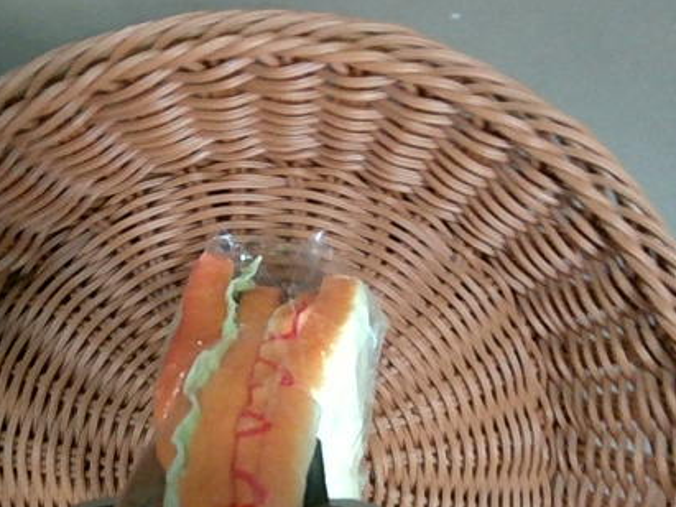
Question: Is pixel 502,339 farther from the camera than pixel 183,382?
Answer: Yes

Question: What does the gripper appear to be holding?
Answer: A plastic-wrapped, hot-dog-like bun

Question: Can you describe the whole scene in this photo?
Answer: A round, brown woven wicker basket fills most of the view, resting on a plain grey surface. In front of it, at the bottom of the photo, is a bread-like food item in clear plastic wrapping, with an orange-brown crust, a green frilly strip and a red squiggly line. Dark parts of a gripper are just visible at the bottom edge.

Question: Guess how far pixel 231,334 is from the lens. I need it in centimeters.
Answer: 16.3

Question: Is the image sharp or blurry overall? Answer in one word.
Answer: Blurry

